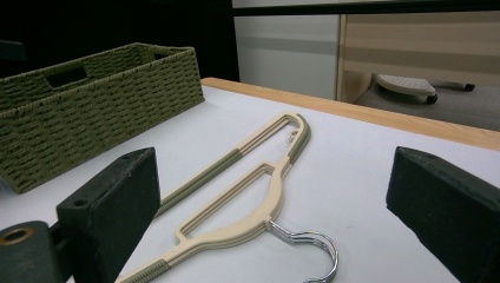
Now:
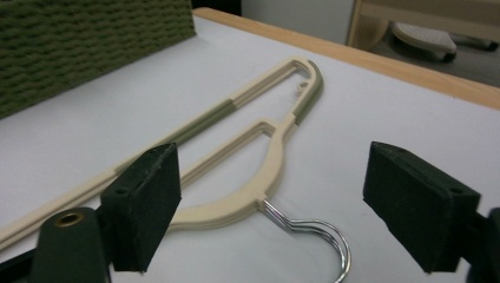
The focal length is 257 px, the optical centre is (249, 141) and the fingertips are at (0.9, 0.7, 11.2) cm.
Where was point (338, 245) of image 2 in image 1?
[327, 248]
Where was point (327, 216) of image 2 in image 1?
[319, 229]
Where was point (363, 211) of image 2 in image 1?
[349, 224]
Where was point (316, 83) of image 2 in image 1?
[304, 130]
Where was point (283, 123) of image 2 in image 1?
[280, 163]
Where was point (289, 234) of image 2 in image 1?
[292, 246]
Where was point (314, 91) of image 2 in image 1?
[303, 137]
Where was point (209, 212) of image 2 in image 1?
[228, 233]
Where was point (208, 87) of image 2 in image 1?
[218, 141]
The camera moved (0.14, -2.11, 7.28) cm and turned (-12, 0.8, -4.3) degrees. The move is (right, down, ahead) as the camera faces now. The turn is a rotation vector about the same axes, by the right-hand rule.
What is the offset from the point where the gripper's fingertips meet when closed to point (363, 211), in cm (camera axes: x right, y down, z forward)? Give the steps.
Match in image 1: (349, 224)
Lens distortion: small
Without the rotation = (349, 224) rotated by (12, -0.8, 4.3) degrees = (336, 174)
Parallax in y = 174 - 211 = -37 px
Pixels from centre = 174 - 141 = 33 px
Depth = (focal length * move down - pixels from centre * move ahead) / parallax = (257 * (-2.11) - 33 * 7.28) / (-37) = (-542.27 - 240.24) / (-37) = -782.51 / (-37) = 21.1 cm
Right of the camera = (x - centre x) * depth / focal length = (363 - 249) * 21.1 / 257 = 9.4 cm
Down from the camera = (y - centre y) * depth / focal length = (211 - 141) * 21.1 / 257 = 5.7 cm
Offset = (right, down, depth) - fingertips = (9.4, 5.7, 21.1) - (0.9, 0.7, 11.2) = (8.5, 5.0, 9.9) cm
Would closing now pinch that exact spot? no
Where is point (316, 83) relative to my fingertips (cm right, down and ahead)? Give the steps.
Match in image 1: (304, 130)
Lens distortion: small, but the parallax is too slight for a reliable depth
Depth by eye ~ 33.1 cm
Right of the camera = (x - centre x) * depth / focal length = (316 - 249) * 33.1 / 257 = 8.6 cm
Down from the camera = (y - centre y) * depth / focal length = (83 - 141) * 33.1 / 257 = -7.5 cm
Offset = (right, down, depth) - fingertips = (8.6, -7.5, 33.1) - (0.9, 0.7, 11.2) = (7.7, -8.2, 21.9) cm
Would closing now pinch that exact spot? no
